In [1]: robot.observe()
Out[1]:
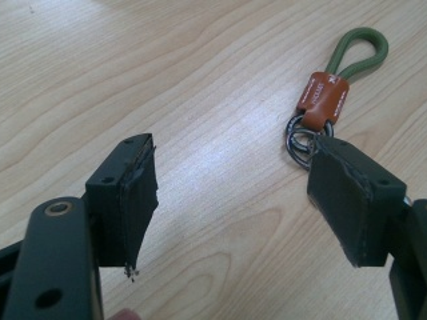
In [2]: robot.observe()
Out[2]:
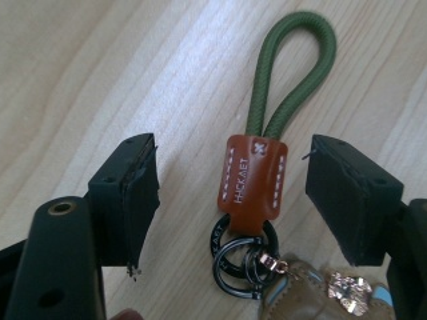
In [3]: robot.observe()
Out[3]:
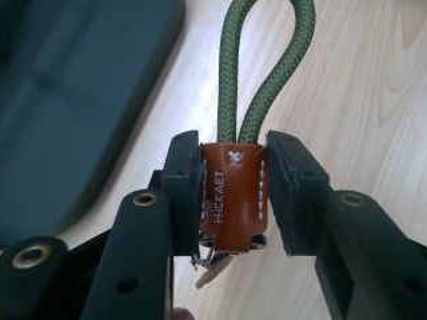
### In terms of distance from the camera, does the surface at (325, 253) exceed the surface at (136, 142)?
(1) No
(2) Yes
(1)

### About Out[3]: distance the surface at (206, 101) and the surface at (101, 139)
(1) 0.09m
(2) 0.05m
(1)

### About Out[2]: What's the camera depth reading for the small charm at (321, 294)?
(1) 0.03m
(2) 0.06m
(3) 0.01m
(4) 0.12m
(4)

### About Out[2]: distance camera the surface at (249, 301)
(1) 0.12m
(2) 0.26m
(1)

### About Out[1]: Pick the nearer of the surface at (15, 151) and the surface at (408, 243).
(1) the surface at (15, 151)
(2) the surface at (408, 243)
(2)

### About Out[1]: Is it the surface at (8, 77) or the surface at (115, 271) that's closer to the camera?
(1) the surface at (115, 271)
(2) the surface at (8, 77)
(1)

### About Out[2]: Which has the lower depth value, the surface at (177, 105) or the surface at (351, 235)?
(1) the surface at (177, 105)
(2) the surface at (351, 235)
(2)

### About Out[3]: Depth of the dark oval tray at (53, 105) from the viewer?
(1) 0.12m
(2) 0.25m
(2)

